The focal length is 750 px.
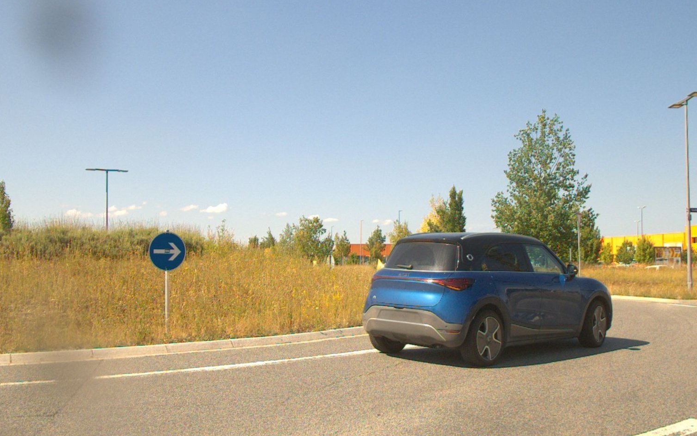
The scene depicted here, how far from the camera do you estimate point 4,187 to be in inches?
757

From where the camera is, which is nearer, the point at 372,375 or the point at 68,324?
the point at 372,375

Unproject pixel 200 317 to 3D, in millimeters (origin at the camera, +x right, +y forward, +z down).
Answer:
(-2641, 13286, 1683)

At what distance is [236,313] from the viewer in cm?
1341

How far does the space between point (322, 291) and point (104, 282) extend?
4.58 m

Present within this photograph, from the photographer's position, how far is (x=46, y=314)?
12444mm

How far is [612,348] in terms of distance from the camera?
10.8m

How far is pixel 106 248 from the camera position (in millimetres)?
17436

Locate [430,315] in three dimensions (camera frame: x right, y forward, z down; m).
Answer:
(0.97, 8.87, 1.10)

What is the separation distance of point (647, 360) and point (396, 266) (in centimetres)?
348

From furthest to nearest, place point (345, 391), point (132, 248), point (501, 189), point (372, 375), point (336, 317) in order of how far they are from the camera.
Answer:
point (501, 189) > point (132, 248) > point (336, 317) > point (372, 375) > point (345, 391)

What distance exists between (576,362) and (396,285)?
2523 millimetres

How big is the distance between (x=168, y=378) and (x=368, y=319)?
2.51 m

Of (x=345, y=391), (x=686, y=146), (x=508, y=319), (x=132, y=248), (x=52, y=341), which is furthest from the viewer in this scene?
(x=686, y=146)

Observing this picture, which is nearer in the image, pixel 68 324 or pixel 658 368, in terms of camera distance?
pixel 658 368

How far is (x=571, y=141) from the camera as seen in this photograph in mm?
50645

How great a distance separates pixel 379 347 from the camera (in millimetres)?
10218

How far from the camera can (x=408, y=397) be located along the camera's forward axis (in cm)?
717

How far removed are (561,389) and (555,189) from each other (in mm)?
48719

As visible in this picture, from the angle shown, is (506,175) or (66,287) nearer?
(66,287)

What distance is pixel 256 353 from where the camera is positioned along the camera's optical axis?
33.6 feet

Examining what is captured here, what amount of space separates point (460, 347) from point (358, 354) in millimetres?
1680

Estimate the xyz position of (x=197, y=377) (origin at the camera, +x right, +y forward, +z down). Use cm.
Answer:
(-174, 851, 174)
